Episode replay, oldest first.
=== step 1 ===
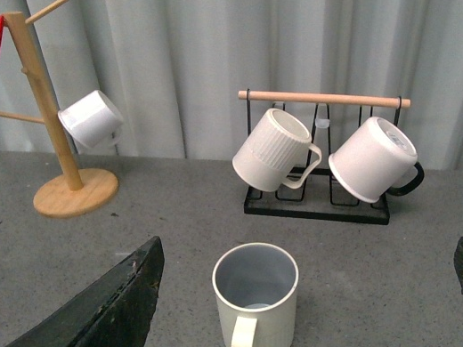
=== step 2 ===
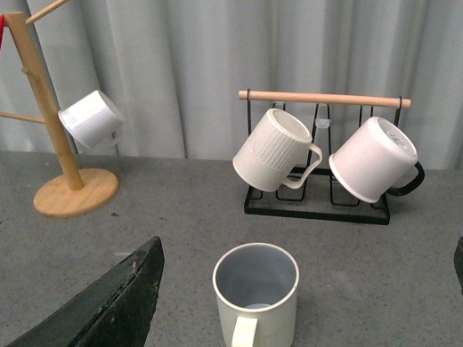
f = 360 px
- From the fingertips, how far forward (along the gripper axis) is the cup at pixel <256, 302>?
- 203 mm.
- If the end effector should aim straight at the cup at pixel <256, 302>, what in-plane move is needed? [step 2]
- 28 mm to the left, 276 mm down.
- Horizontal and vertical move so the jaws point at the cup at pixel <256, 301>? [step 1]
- 29 mm to the left, 274 mm down.
